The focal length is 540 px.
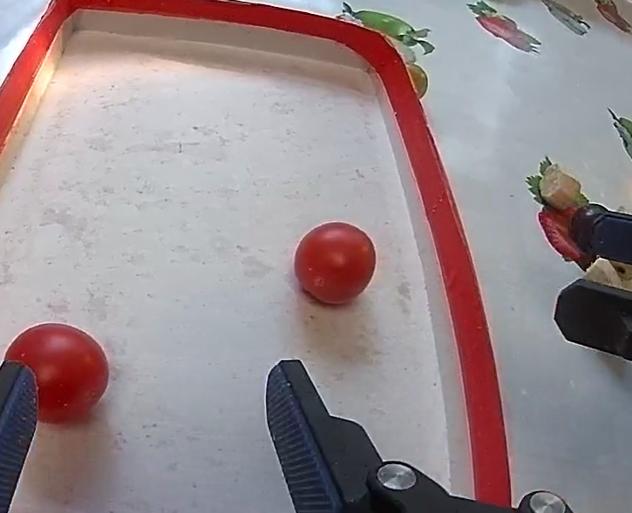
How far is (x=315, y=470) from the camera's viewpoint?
8.9cm

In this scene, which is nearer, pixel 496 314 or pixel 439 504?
pixel 439 504

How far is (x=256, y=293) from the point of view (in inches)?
8.29

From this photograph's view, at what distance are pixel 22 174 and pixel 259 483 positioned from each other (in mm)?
165

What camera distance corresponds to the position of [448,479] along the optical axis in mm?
189

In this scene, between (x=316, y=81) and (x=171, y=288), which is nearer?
(x=171, y=288)

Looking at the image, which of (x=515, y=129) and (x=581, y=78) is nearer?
(x=515, y=129)

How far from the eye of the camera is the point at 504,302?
25.4 cm

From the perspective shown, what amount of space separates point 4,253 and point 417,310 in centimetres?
17.4

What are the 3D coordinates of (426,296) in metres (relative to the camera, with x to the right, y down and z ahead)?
(0.050, 0.018, 0.238)

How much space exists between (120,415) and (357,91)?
237 millimetres

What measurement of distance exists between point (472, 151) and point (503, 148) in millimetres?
29

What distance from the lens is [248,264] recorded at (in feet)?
0.71

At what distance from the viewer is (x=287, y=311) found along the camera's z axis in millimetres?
210

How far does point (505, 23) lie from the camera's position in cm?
48.4

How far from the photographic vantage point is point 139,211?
0.713 feet

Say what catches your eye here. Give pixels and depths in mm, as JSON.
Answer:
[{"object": "red-rimmed tray", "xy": [448, 221], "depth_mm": 239}]

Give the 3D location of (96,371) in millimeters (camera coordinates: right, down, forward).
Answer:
(-64, 35, 148)
